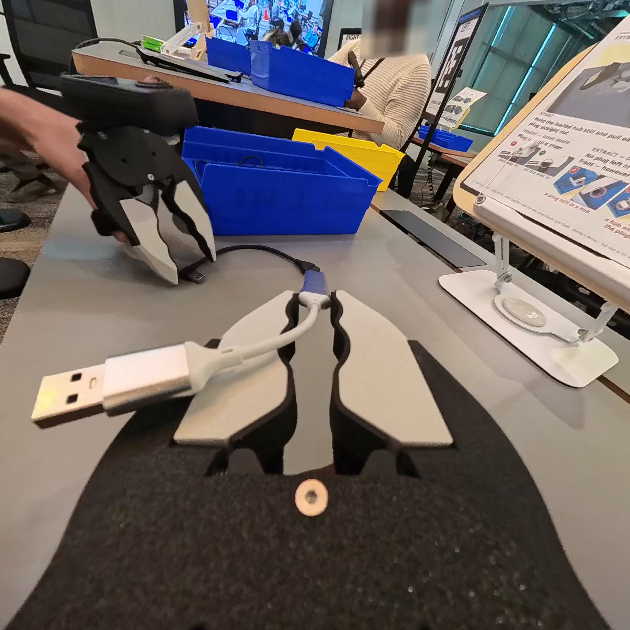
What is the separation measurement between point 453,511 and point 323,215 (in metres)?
0.45

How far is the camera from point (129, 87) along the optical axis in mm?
189

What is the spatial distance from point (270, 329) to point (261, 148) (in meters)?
0.54

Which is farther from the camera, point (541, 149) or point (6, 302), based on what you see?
point (6, 302)

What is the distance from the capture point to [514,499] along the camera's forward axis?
0.05 metres

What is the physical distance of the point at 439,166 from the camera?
3.74m

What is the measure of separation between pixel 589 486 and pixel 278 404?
31.1 cm

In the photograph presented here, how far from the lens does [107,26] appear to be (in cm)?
318.6

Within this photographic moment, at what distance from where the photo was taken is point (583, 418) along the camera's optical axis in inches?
10.98

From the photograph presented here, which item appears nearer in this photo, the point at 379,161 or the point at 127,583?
the point at 127,583

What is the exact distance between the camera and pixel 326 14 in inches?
122.00

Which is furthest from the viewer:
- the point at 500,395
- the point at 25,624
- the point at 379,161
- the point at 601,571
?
the point at 379,161

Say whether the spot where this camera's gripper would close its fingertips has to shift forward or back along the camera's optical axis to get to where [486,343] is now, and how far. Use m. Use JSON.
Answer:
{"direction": "forward", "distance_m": 0.198}

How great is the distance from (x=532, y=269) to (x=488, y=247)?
594 mm

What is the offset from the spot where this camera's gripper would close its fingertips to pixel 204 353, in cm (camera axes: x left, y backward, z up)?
(3.0, 7.1, -2.0)

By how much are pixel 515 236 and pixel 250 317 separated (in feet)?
1.14

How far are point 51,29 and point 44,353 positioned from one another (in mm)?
2730

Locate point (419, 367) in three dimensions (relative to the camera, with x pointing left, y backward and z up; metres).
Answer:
(-0.033, -0.083, -0.017)

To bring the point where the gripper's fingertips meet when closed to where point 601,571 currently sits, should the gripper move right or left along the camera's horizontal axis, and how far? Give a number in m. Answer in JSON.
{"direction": "right", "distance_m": 0.195}

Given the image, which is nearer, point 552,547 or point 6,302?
point 552,547

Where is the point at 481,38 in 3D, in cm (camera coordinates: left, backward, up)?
(-313.5, -497.6, 521.1)

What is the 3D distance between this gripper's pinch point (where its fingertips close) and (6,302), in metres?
1.61

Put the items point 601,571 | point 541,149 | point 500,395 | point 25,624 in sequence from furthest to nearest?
point 541,149
point 500,395
point 601,571
point 25,624

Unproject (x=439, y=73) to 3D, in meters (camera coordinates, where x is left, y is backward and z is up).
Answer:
(-0.516, -1.093, 0.998)

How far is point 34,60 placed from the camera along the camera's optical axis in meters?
1.69

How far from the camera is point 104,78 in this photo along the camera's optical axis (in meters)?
0.20

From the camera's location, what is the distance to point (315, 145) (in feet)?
1.99
